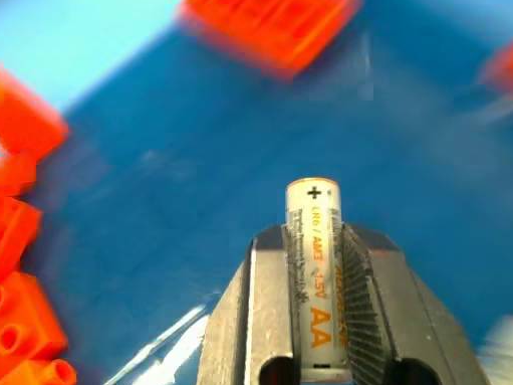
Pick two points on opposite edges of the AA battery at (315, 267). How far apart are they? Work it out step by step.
Real span: about 4.7 cm
Edge pixels: (312, 178), (321, 381)
Span in the image = sqrt((321 - 312)^2 + (381 - 178)^2) = 203 px
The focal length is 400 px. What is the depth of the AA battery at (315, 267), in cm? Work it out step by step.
Depth = focal length * real span / span in the image = 400 * 4.7 / 203 = 9.3 cm
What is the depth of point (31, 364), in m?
0.118
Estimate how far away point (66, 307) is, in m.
0.136
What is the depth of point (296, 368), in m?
0.061
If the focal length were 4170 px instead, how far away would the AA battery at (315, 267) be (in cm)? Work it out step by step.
Depth = focal length * real span / span in the image = 4170 * 4.7 / 203 = 96.5 cm
